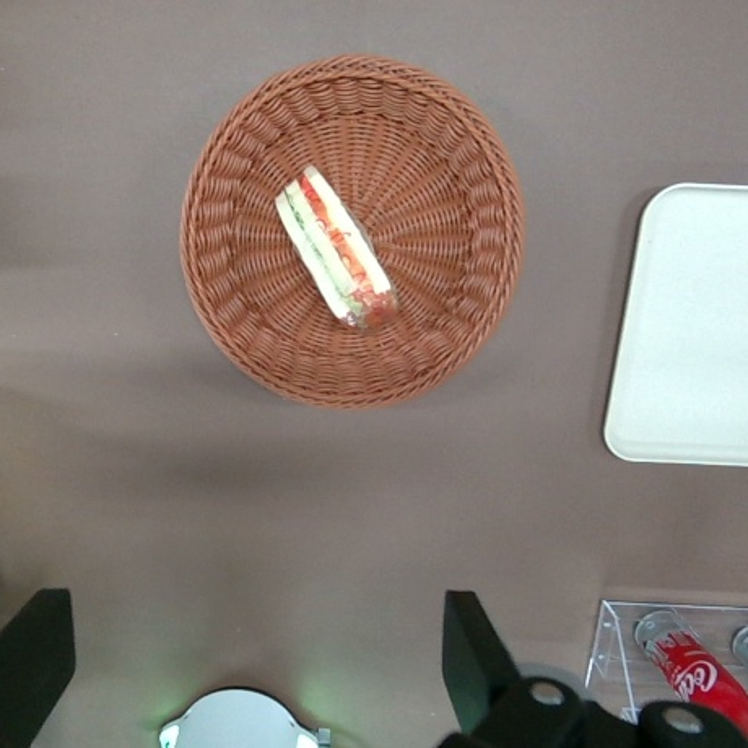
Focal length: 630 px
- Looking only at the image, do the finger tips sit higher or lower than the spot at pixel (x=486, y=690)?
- Higher.
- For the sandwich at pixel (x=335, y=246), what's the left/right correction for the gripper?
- Right: 1.4 in.
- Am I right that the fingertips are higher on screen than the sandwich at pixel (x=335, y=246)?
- No.
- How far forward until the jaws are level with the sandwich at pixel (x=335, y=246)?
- Around 14.1 in.
